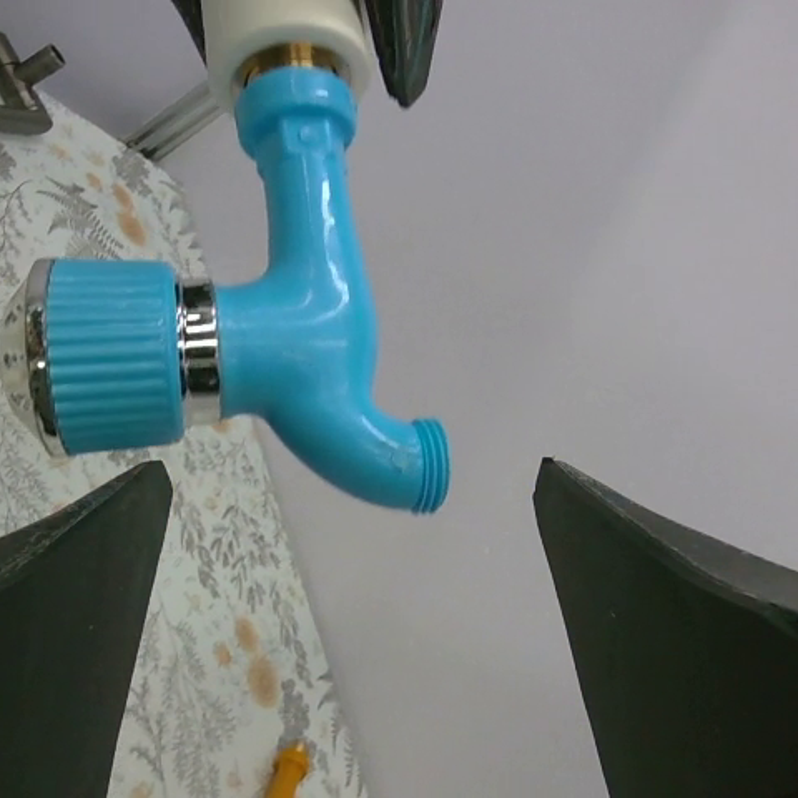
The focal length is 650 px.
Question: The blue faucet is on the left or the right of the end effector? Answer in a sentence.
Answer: Relative to the end effector, the blue faucet falls on the left.

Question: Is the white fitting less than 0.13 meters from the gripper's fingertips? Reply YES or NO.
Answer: YES

